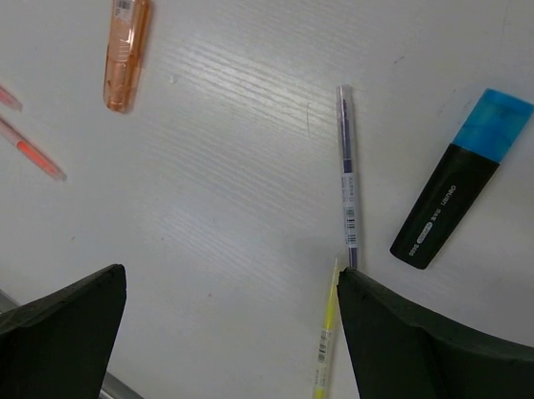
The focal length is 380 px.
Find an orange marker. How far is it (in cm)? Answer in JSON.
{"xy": [127, 52], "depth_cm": 27.4}
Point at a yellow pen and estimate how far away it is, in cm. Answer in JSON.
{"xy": [322, 373], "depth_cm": 27.3}
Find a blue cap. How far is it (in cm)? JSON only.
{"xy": [495, 125], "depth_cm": 19.5}
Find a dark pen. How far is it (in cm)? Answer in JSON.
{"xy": [346, 161], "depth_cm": 23.7}
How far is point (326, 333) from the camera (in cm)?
26.6
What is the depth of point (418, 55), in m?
0.214
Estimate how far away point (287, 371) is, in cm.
28.8
